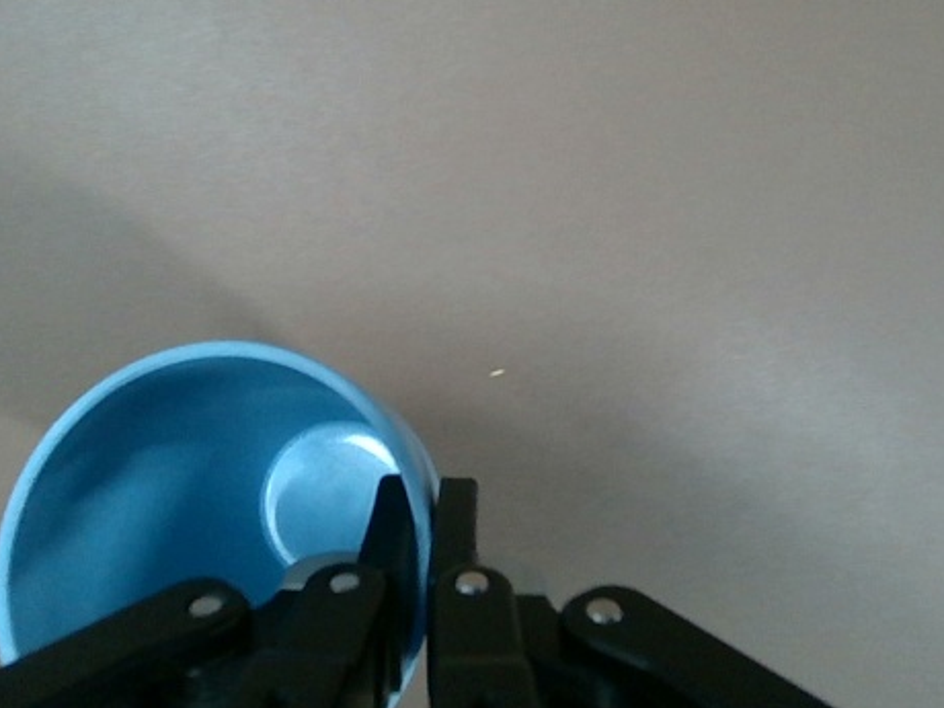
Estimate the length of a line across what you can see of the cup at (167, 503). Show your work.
Actual size ≈ 7.8 cm
Endpoints: (11, 498), (429, 514)
Apparent size = sqrt((429 - 11)^2 + (514 - 498)^2) = 418 px
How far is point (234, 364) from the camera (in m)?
0.168
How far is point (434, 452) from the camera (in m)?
0.288
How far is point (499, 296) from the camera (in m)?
0.289
